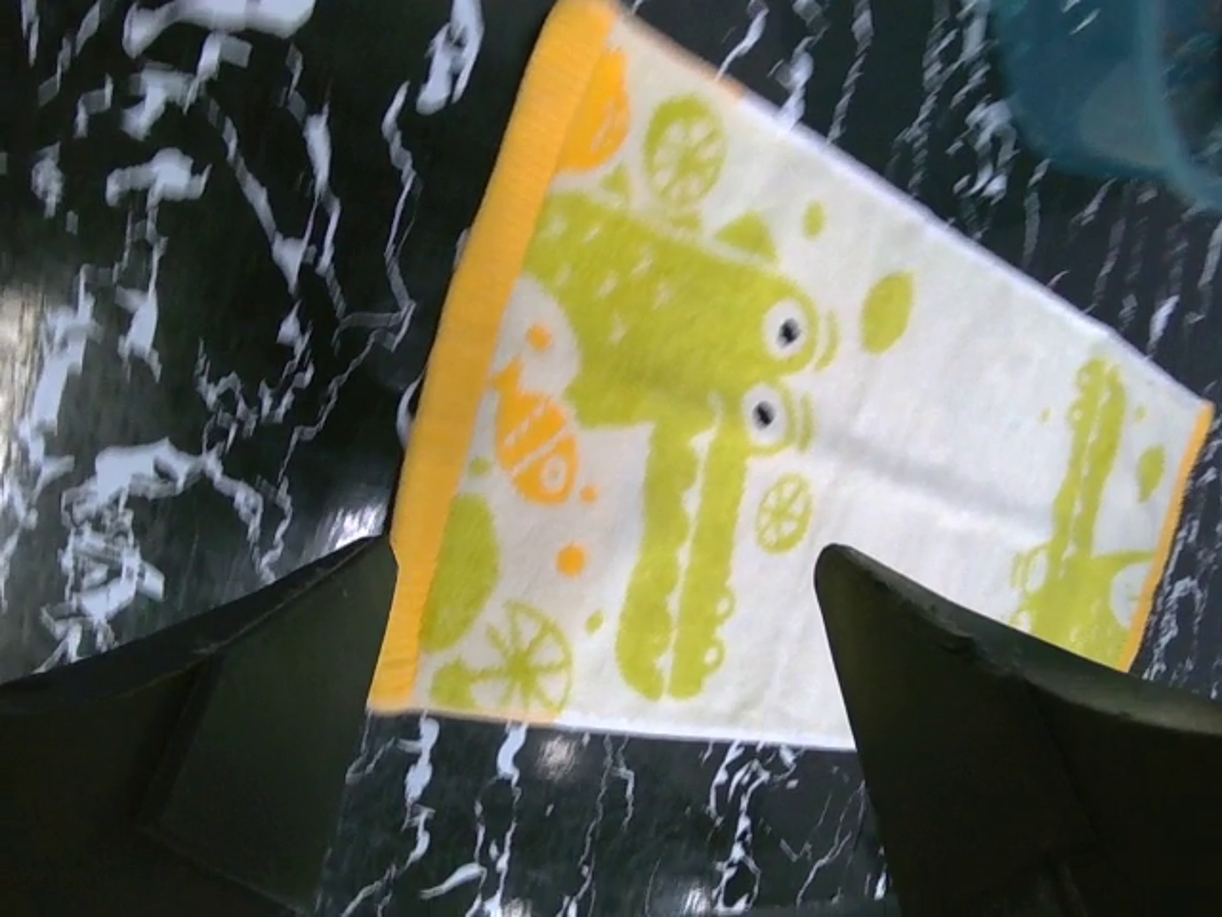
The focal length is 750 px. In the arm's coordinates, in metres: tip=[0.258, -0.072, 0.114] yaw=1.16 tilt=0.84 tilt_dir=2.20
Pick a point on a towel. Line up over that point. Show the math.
Towel: pixel (722, 362)
Where the gripper would land: (446, 474)
Gap right in the picture: about 0.109 m
Gap up in the picture: about 0.035 m
Picture right, in the arm's axes = (cos(yaw), sin(yaw)) = (cos(1.16), sin(1.16)) = (0.399, 0.917)
Picture up, in the arm's axes = (-sin(yaw), cos(yaw)) = (-0.917, 0.399)
Move = gap right * picture right + gap up * picture up = 0.109 * (0.399, 0.917) + 0.035 * (-0.917, 0.399) = (0.011, 0.114) m
Target = tip + move = (0.258, -0.072) + (0.011, 0.114) = (0.269, 0.042) m
Length of the move = sqrt(0.011^2 + 0.114^2) = 0.115 m
Lined up before the move (within 0.02 m)? 0.115 >= 0.02, so no
